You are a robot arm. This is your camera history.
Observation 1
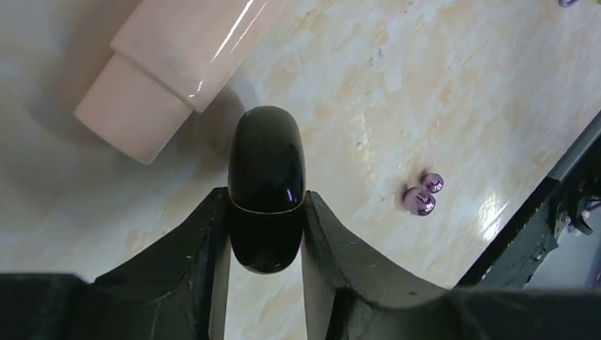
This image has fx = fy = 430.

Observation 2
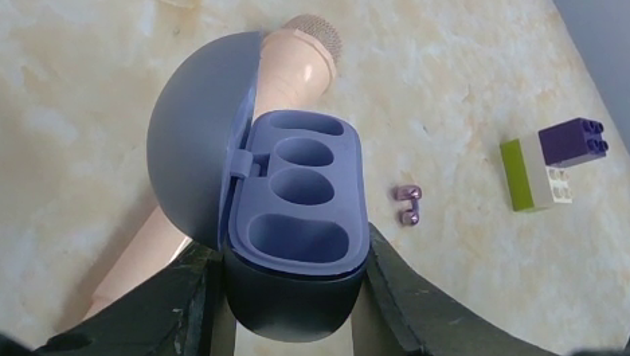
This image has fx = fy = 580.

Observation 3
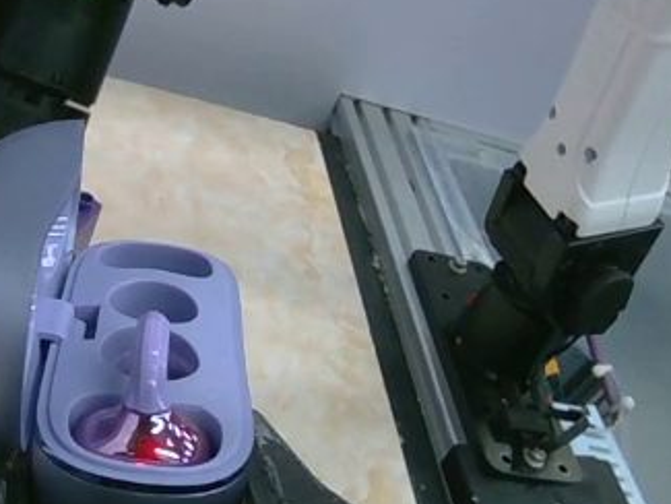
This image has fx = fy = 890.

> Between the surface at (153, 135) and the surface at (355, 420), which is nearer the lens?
The surface at (355, 420)
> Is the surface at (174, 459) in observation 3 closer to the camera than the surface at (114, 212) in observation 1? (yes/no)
Yes
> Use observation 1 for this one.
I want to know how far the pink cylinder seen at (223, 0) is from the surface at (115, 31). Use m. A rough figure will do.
0.03 meters
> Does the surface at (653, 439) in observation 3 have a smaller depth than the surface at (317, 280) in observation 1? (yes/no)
No
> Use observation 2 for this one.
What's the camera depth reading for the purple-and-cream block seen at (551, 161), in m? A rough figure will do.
0.51 meters
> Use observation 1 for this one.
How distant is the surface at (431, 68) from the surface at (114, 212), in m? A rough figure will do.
0.18 meters
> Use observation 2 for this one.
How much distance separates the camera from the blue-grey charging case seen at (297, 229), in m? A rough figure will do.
0.11 meters
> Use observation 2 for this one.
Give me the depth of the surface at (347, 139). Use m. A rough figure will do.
0.14 meters
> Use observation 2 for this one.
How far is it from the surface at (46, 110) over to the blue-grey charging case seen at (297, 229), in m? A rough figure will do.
0.21 meters
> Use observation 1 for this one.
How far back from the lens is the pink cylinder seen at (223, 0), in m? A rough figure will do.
0.11 meters
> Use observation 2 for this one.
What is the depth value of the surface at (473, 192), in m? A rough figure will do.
0.49 meters
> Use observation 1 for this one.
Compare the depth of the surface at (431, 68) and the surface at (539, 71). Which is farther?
The surface at (539, 71)
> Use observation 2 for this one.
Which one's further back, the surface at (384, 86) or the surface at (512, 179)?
The surface at (512, 179)
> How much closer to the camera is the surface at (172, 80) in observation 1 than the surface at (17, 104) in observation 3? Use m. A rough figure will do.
0.20 meters
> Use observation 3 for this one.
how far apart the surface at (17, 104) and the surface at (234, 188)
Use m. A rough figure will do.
0.37 meters
